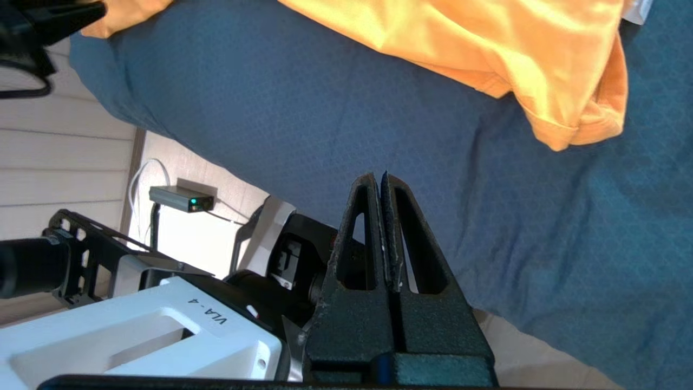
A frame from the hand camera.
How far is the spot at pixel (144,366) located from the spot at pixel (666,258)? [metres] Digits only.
0.387
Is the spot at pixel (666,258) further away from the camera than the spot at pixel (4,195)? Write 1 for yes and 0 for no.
0
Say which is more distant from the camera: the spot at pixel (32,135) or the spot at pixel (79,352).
spot at pixel (32,135)
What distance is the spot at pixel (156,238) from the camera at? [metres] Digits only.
1.374
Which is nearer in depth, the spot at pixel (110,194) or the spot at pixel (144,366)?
spot at pixel (144,366)
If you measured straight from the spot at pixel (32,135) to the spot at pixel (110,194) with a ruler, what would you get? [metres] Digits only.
0.332
